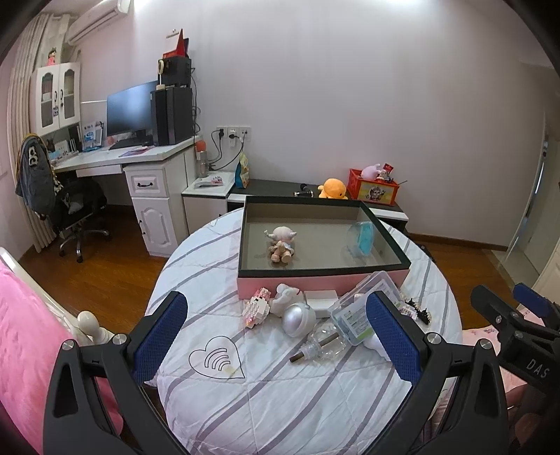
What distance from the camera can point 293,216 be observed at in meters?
0.503

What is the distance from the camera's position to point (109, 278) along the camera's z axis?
1.130 metres

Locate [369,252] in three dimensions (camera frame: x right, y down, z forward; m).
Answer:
(0.188, 0.043, 0.397)

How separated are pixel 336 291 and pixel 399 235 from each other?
28.5cm

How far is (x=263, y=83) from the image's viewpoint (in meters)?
1.191

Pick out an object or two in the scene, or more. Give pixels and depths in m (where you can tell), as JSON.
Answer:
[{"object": "white striped cloth", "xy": [280, 396], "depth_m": 0.188}, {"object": "monitor", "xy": [130, 112], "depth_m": 1.151}, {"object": "clear bottle", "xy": [324, 345]}, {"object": "pink bed", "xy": [25, 336]}, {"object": "small doll", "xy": [280, 242], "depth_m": 0.350}, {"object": "office chair", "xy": [70, 210]}]

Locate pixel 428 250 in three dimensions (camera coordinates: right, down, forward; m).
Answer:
(1.412, 0.185, 1.617)

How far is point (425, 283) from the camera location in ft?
1.113

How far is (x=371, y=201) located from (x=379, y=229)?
3.491ft

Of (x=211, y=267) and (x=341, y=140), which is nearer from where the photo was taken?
(x=211, y=267)

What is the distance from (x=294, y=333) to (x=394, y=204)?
1.433 meters

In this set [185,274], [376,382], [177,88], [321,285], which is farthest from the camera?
[177,88]

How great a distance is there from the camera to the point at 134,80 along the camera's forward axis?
1139 millimetres

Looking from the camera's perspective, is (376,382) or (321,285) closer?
(376,382)

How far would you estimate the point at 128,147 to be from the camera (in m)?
1.205

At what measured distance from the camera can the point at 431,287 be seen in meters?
0.329

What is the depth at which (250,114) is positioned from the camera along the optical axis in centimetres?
132.0

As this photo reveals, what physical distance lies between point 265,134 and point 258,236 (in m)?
1.168
